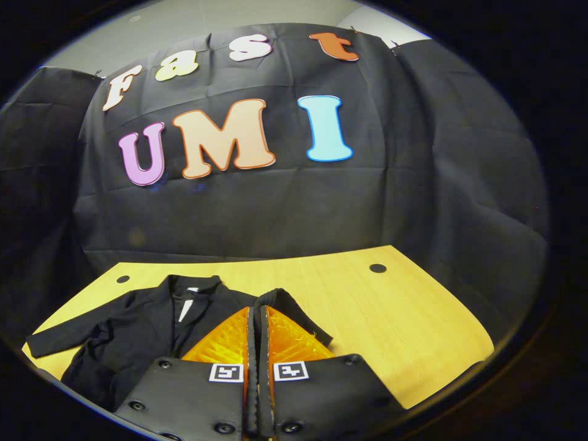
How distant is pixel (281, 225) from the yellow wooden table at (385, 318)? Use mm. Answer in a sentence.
The yellow wooden table at (385, 318) and pixel (281, 225) sit about 522 millimeters from each other.

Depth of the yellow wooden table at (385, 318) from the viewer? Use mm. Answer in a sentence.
The picture puts the yellow wooden table at (385, 318) at a depth of 352 millimeters.

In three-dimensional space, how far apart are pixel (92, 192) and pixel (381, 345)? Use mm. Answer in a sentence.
Pixel (92, 192) and pixel (381, 345) are 1347 millimeters apart.

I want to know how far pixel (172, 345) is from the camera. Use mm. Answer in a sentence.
Relative to the camera, pixel (172, 345) sits at a depth of 246 millimeters.

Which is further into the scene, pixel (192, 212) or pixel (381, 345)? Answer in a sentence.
Comparing pixel (192, 212) with pixel (381, 345), the object at greater depth is pixel (192, 212).

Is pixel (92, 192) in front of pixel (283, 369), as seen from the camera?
No

